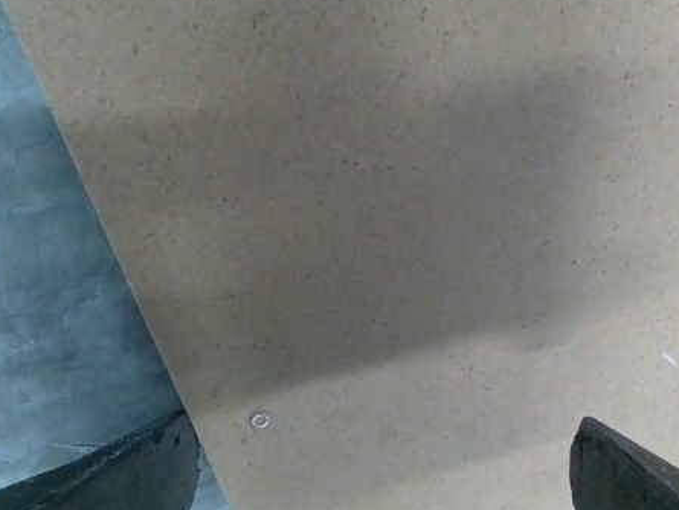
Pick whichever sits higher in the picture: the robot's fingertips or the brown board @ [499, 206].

The brown board @ [499, 206].

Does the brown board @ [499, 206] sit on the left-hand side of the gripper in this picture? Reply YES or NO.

NO.

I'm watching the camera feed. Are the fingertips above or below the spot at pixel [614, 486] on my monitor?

Above.

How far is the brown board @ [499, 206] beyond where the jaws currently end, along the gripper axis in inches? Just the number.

1.1

